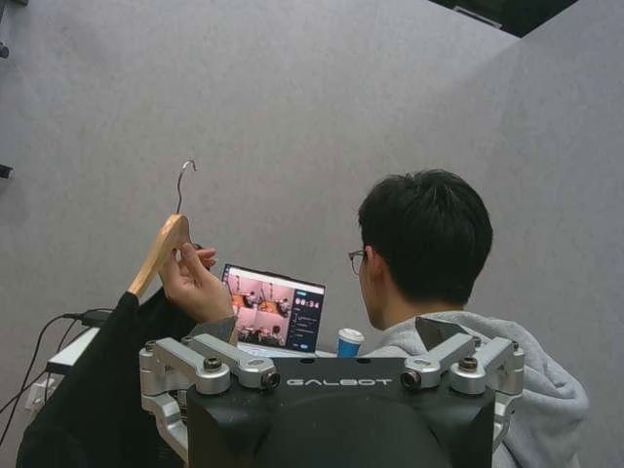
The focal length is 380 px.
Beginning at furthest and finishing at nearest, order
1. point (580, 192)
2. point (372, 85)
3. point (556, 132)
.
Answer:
1. point (372, 85)
2. point (556, 132)
3. point (580, 192)

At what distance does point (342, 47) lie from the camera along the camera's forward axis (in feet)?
4.741

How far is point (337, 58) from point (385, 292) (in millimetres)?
1167

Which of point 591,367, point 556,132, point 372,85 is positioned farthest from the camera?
point 372,85

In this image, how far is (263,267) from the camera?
1420 millimetres

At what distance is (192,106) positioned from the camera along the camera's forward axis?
4.442ft

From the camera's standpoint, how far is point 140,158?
1328 millimetres

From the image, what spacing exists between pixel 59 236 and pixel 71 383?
119.3 cm

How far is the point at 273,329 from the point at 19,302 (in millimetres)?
863

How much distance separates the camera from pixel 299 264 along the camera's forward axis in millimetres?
1444

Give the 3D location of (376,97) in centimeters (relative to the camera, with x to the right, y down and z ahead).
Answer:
(26.5, -53.9, 147.6)

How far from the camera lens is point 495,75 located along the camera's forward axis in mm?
1561

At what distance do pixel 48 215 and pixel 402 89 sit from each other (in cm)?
136.4

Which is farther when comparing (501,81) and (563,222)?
(501,81)

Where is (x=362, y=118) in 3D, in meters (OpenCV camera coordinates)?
(0.208, -0.456, 1.468)

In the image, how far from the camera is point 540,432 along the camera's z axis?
0.381 metres

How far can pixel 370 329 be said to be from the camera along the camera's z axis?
1.488 m

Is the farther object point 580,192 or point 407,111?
point 407,111

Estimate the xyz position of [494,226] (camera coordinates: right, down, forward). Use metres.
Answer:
(0.704, -0.039, 1.436)

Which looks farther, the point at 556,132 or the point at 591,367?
the point at 556,132

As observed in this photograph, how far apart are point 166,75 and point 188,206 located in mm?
465

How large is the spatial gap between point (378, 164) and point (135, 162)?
0.893 m

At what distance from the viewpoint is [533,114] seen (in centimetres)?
139.0
